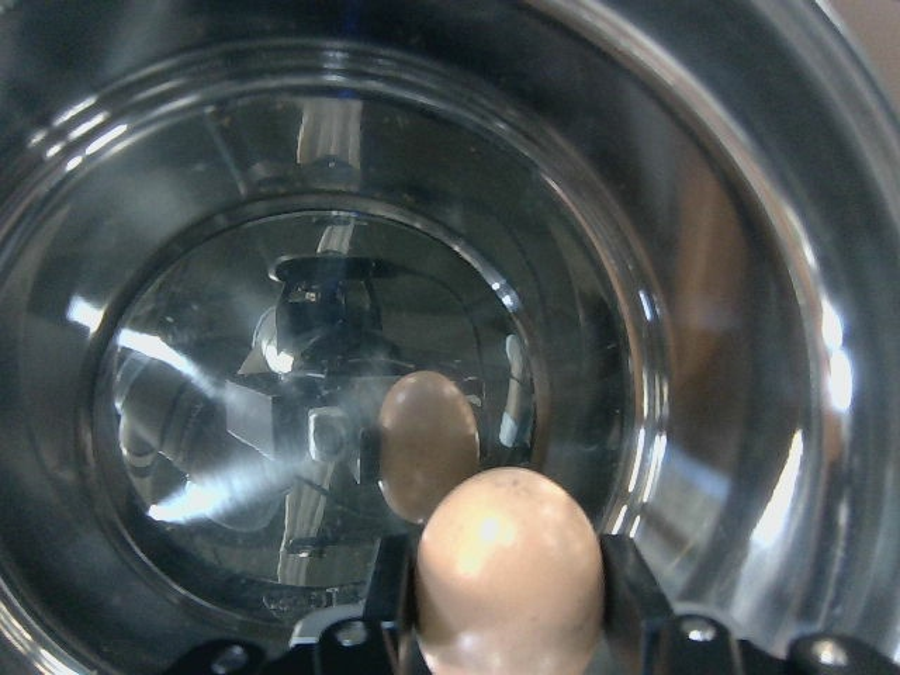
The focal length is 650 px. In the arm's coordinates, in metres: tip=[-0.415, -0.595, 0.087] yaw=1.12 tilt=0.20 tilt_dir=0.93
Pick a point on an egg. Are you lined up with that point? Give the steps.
Egg: pixel (509, 563)
Going straight down, the gripper lands at: (504, 573)
Gap right in the picture ≈ -0.006 m
Gap up in the picture ≈ 0.017 m
Picture right, in the arm's axes = (cos(yaw), sin(yaw)) = (cos(1.12), sin(1.12)) = (0.436, 0.900)
Picture up, in the arm's axes = (-sin(yaw), cos(yaw)) = (-0.900, 0.436)
Move = gap right × picture right + gap up × picture up = -0.006 × (0.436, 0.900) + 0.017 × (-0.900, 0.436) = (-0.018, 0.002) m
New position = tip + move = (-0.415, -0.595) + (-0.018, 0.002) = (-0.433, -0.593) m
Distance to move = √((-0.018)² + 0.002²) = 0.018 m
Lined up (within 0.02 m)? 0.018 < 0.02, so yes
